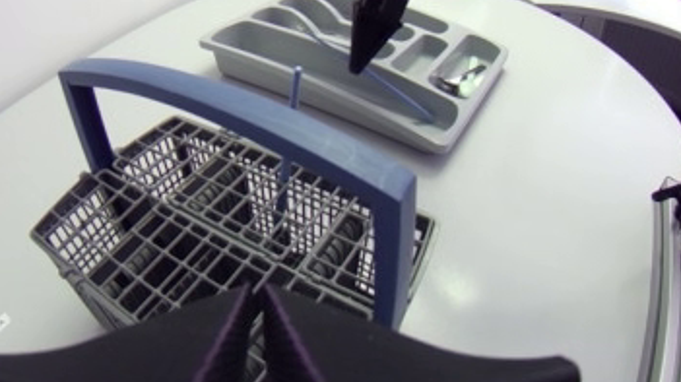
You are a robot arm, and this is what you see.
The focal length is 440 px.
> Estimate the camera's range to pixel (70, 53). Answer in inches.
about 25.0 in
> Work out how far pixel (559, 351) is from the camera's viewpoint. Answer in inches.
about 12.4 in
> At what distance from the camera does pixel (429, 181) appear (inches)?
about 17.7 in
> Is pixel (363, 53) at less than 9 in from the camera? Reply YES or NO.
NO
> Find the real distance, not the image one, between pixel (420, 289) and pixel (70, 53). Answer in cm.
about 68.1 cm
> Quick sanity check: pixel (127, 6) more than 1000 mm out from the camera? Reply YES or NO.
NO
